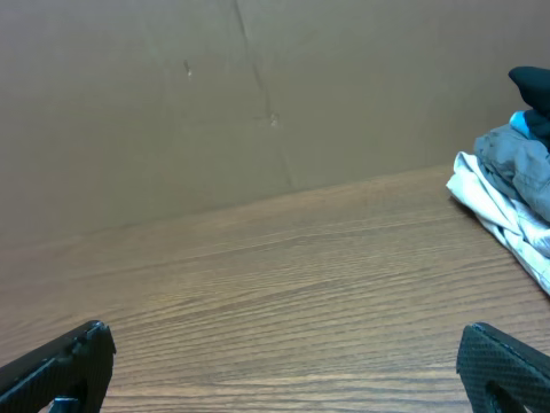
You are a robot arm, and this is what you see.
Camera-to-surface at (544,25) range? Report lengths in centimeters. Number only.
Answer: 47.8
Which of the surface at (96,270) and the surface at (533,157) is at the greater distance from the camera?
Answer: surface at (96,270)
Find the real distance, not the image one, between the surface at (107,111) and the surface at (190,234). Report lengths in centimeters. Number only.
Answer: 24.3
